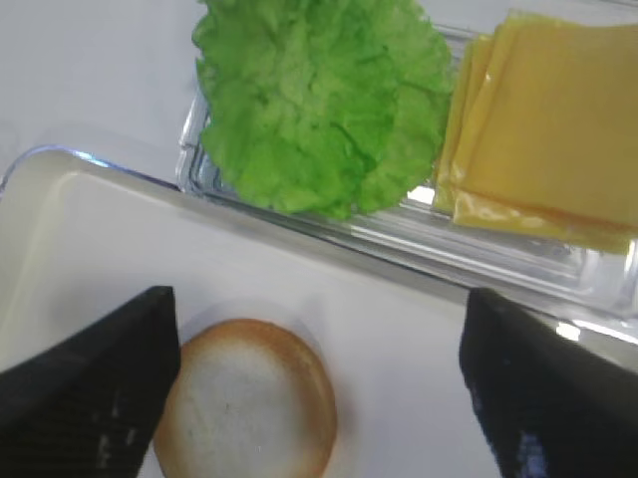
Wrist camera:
Are my finger tips less than 3.1 in off from the lettuce? Answer: No
